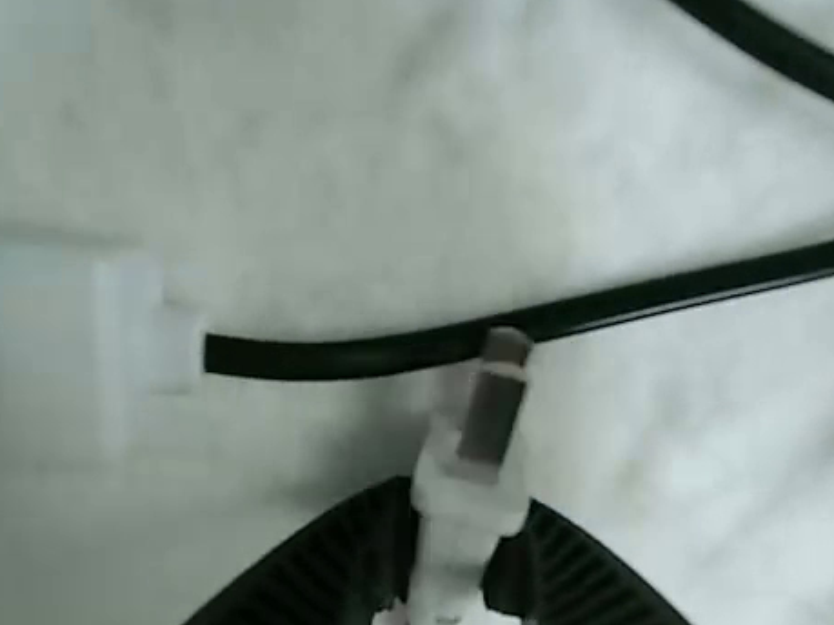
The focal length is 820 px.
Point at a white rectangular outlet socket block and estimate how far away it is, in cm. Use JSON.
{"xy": [15, 349], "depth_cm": 11.7}
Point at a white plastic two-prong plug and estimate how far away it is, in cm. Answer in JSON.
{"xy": [469, 456], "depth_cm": 11.2}
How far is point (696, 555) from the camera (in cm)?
12.6
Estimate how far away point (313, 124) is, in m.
0.112
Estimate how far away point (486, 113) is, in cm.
11.1
